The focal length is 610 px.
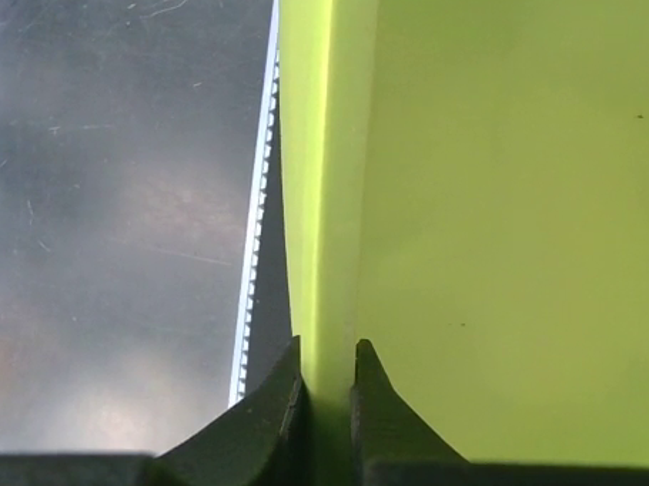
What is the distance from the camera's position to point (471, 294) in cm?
20.6

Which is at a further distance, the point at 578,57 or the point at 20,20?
the point at 20,20

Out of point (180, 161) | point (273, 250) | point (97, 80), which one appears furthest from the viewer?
point (97, 80)

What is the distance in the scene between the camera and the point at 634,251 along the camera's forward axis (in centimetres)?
22.4

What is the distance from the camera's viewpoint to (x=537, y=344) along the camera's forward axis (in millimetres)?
219

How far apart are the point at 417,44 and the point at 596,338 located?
13.0 cm

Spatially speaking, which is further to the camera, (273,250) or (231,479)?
(273,250)

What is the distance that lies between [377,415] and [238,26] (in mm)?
385

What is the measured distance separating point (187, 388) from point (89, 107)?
237 millimetres

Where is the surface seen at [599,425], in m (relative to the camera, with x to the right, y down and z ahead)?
(0.111, 0.074, 0.237)

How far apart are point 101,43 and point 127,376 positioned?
0.267 m

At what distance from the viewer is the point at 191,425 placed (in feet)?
1.589

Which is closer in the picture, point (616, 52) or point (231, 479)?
point (231, 479)

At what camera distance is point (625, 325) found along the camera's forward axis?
0.230 metres

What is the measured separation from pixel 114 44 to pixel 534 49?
37.9 centimetres

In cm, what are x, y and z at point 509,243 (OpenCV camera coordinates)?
(6.4, 0.0, 20.8)

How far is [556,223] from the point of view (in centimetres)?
21.2

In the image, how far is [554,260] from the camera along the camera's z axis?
21.4cm

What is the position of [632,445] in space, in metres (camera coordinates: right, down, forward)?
(0.129, 0.085, 0.244)

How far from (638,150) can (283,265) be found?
0.261 m

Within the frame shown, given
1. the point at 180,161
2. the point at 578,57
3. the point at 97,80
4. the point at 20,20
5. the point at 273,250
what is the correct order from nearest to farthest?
the point at 578,57, the point at 273,250, the point at 180,161, the point at 97,80, the point at 20,20

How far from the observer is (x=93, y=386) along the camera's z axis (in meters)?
0.535

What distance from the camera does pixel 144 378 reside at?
19.83 inches
